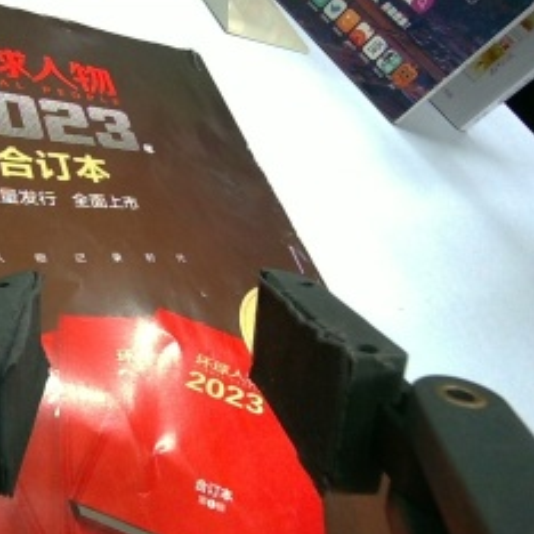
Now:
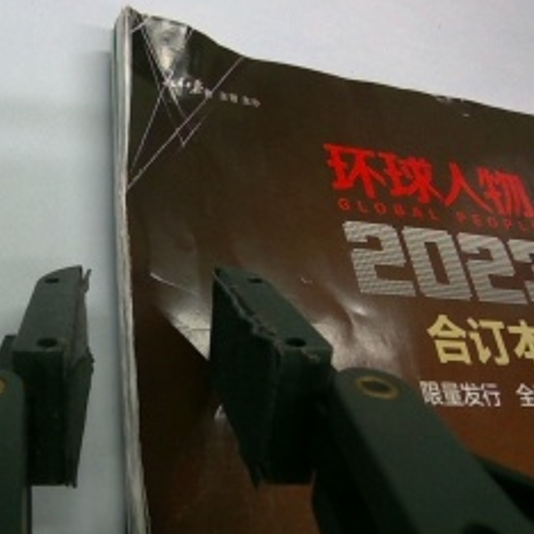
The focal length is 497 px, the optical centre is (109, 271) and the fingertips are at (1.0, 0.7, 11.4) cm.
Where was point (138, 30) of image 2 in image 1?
out of view
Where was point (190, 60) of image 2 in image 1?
out of view
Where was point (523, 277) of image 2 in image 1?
[96, 129]
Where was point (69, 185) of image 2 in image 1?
out of view
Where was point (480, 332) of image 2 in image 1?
[46, 159]
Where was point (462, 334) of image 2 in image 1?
[28, 159]
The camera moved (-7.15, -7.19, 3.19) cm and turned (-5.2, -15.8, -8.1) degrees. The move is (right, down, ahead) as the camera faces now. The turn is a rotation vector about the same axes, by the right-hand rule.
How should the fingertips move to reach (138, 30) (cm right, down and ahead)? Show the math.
Match in image 1: out of view, so can't triangulate
Estimated depth: about 14.4 cm
Right of the camera = (x - centre x) * depth / focal length = (138 - 109) * 14.4 / 497 = 0.8 cm
Down from the camera = (y - centre y) * depth / focal length = (30 - 271) * 14.4 / 497 = -7.0 cm
From the fingertips = (right, down, depth) - fingertips = (0.8, -7.0, 14.4) - (1.0, 0.7, 11.4) = (-0.2, -7.7, 3.0) cm
If I closed now, would that point be between the fingertips? no
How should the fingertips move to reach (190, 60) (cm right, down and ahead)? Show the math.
Match in image 1: out of view, so can't triangulate
Estimated depth: about 14.9 cm
Right of the camera = (x - centre x) * depth / focal length = (190 - 109) * 14.9 / 497 = 2.4 cm
Down from the camera = (y - centre y) * depth / focal length = (60 - 271) * 14.9 / 497 = -6.3 cm
From the fingertips = (right, down, depth) - fingertips = (2.4, -6.3, 14.9) - (1.0, 0.7, 11.4) = (1.4, -7.0, 3.5) cm
If I closed now, would that point be between the fingertips? no
